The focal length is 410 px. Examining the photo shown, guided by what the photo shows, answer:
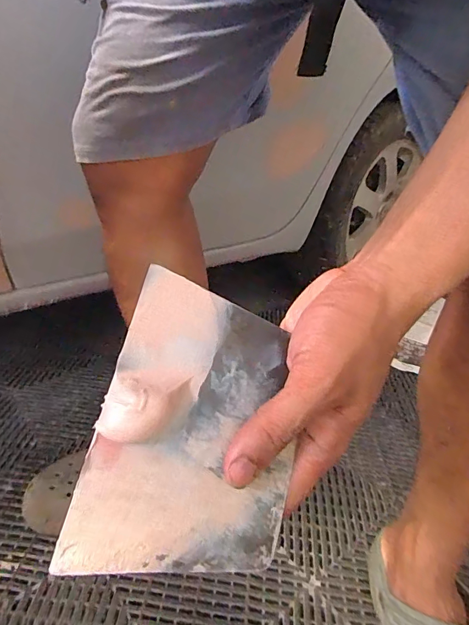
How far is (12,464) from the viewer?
0.633 meters

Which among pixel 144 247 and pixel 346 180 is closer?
pixel 144 247

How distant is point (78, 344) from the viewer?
0.894m

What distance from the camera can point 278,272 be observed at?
1.050m

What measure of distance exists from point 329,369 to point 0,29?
0.525m

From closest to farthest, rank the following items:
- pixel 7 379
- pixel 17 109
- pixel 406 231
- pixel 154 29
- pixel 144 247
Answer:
pixel 406 231, pixel 154 29, pixel 144 247, pixel 17 109, pixel 7 379

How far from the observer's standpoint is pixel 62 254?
59.5 cm

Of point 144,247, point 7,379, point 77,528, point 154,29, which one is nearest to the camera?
point 77,528

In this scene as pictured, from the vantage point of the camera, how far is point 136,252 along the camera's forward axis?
1.494ft

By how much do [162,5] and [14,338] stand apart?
0.772 m

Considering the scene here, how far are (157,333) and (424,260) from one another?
0.468ft

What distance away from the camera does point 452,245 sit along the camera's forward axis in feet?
0.681

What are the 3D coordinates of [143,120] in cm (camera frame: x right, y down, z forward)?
(-8.2, -17.5, 36.9)

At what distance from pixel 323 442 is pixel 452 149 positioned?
6.72 inches

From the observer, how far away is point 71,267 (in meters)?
0.608

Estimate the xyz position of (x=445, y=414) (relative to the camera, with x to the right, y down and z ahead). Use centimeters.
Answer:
(19.5, 9.5, 37.6)

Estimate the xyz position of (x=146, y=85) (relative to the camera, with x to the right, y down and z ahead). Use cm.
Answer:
(-7.8, -20.1, 36.0)

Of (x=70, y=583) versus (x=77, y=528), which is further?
(x=70, y=583)

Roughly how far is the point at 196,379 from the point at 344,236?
959 mm

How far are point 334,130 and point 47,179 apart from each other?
0.590m

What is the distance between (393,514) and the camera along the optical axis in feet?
2.073

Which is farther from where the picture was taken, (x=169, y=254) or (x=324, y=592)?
(x=324, y=592)

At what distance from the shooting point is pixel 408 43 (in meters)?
0.355
